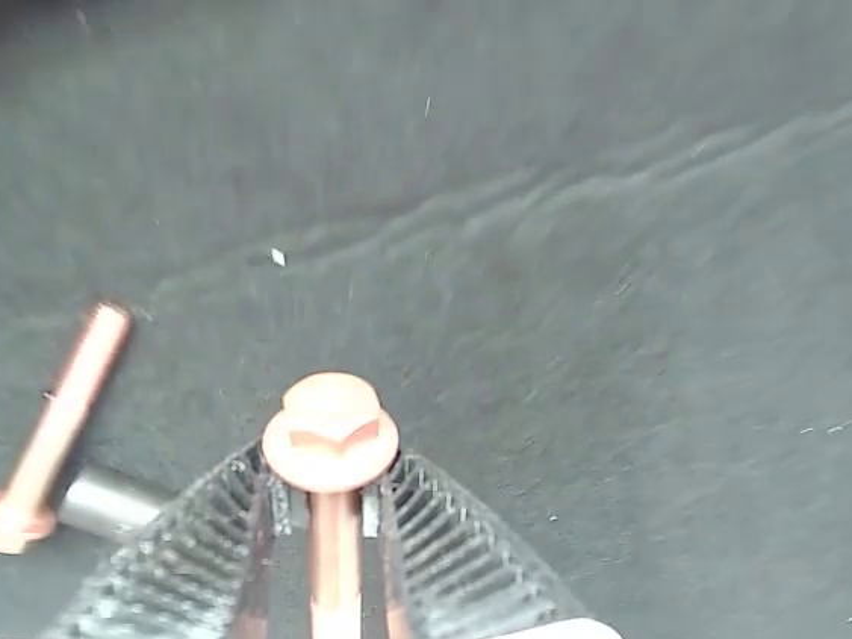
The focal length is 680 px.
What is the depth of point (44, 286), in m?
0.185
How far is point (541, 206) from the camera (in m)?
0.199
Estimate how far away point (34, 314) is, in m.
0.186
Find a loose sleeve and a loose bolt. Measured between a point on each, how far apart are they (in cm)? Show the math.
Loose sleeve: at (115, 497), depth ~ 19.8 cm
Loose bolt: at (50, 432), depth ~ 18.5 cm
Offset across the image ~ 2.4 cm
Depth offset = 19.8 - 18.5 = 1.3 cm
Total distance = sqrt(offset across the image**2 + depth offset**2) = sqrt(2.4**2 + 1.3**2) = 2.7 cm
